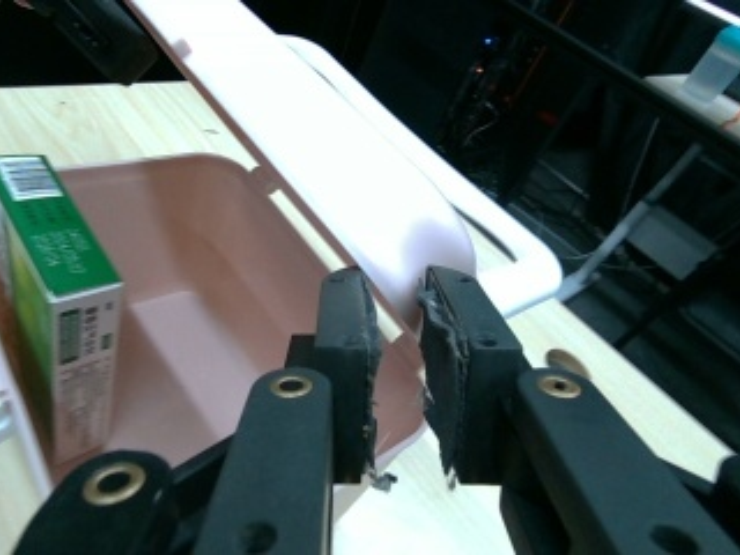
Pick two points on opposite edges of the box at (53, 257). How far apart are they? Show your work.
Actual size ≈ 16.2 cm
Edge pixels: (29, 155), (97, 445)
Size in the image = √((97 - 29)² + (445 - 155)²) = 298 px
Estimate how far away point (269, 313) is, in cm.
35.9
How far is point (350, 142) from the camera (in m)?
0.149
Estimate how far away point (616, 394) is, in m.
0.486
